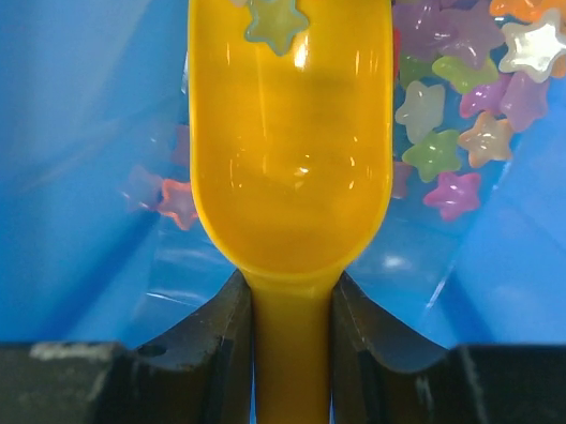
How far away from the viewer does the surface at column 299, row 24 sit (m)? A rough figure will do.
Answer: That's 0.13m.
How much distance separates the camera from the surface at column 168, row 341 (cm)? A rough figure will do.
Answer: Maybe 8cm.
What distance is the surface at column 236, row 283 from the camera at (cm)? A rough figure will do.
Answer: Close to 12cm.
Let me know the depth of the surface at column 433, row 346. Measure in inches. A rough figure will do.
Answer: 3in.
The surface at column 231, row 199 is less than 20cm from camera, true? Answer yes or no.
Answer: Yes.
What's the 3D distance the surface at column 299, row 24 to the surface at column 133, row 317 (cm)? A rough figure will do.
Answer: Approximately 15cm.
